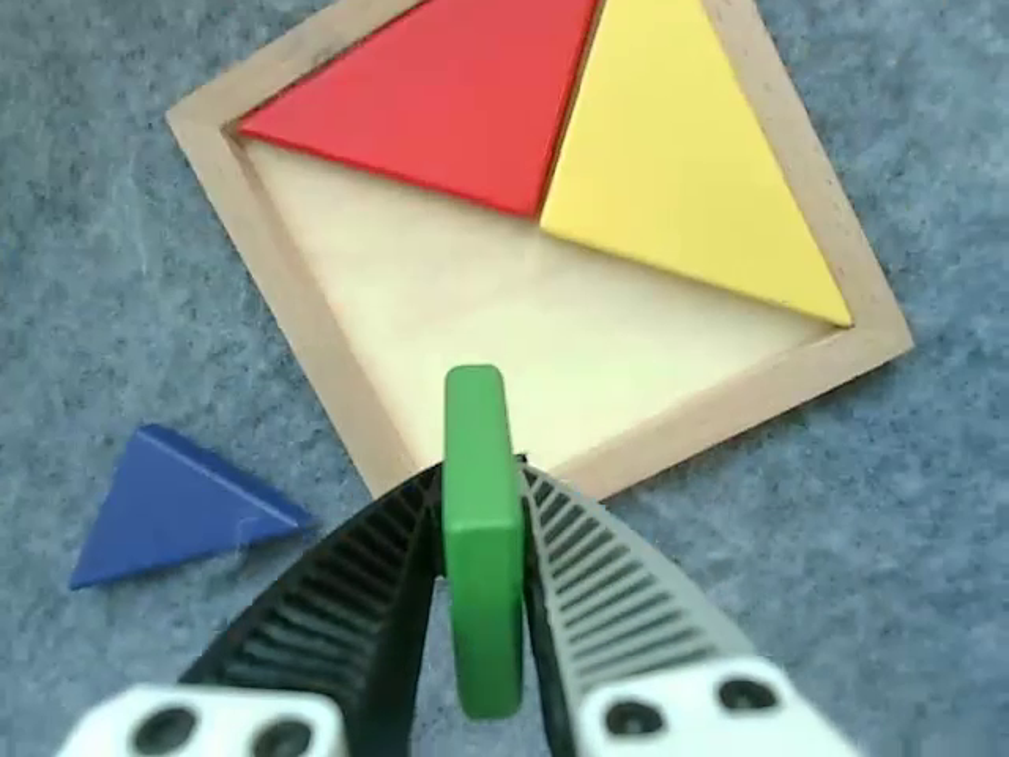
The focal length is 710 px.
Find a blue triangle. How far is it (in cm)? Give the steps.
Location: (175, 503)
Endpoints: (158, 425), (194, 559)
Size in pixels = sqrt((194 - 158)^2 + (559 - 425)^2) = 139 px
Real size ≈ 3.4 cm
Distance = focal length * real size / size in pixels = 710 * 3.4 / 139 = 17.4 cm
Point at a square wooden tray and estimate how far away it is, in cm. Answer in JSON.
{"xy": [301, 324], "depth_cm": 16.4}
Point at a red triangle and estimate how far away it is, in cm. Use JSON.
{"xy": [434, 95], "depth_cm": 15.2}
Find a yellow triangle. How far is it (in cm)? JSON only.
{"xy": [678, 175], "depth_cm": 14.8}
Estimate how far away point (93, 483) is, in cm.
18.4
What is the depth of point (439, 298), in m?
0.17
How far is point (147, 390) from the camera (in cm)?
17.9
